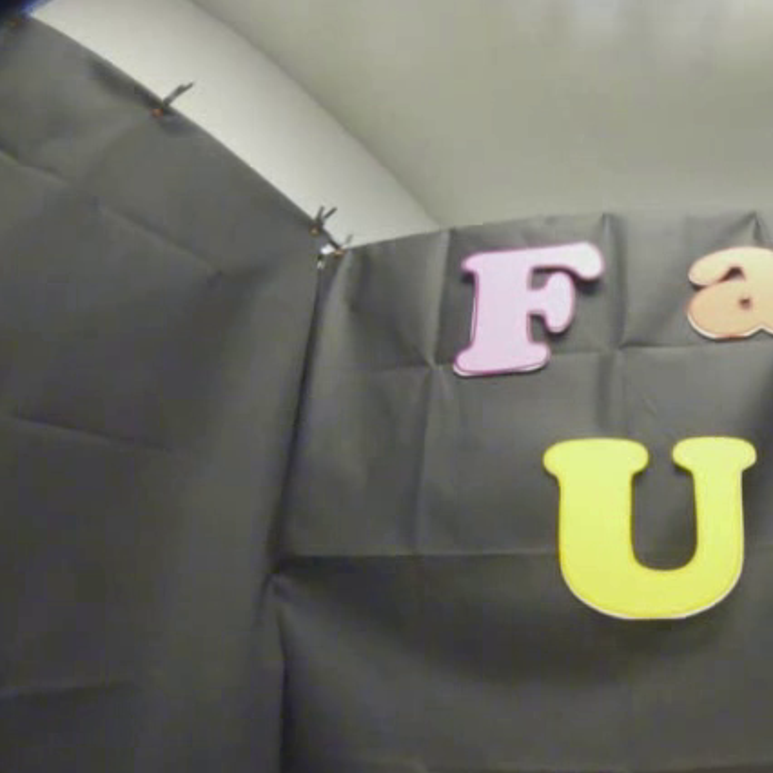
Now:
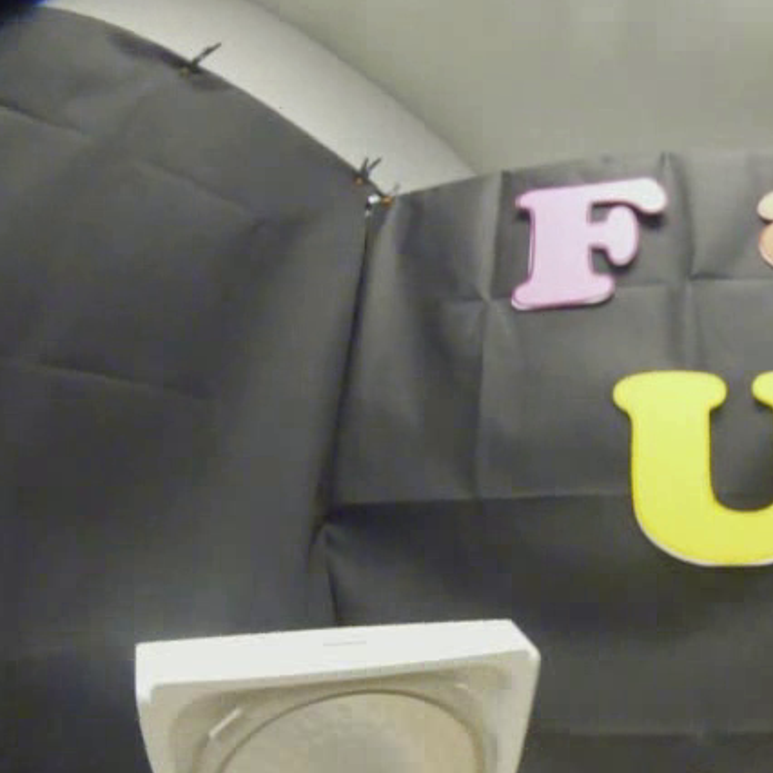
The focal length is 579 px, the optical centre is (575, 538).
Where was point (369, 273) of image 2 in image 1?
[320, 328]
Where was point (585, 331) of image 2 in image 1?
[520, 397]
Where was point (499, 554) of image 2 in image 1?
[437, 606]
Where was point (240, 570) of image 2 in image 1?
[198, 616]
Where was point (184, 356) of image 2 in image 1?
[148, 413]
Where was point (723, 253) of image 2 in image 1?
[653, 319]
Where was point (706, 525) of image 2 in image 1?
[627, 583]
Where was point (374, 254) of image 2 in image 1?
[325, 310]
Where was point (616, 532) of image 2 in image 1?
[545, 587]
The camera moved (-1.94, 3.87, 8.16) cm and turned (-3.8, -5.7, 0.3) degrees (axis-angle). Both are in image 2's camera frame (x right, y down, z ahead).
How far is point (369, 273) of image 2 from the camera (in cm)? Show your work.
In image 1: (320, 328)
Lens distortion: too large to triangulate
Depth ≈ 111.3 cm
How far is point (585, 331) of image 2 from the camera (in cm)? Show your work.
In image 1: (520, 397)
Lens distortion: too large to triangulate
Depth ≈ 93.6 cm
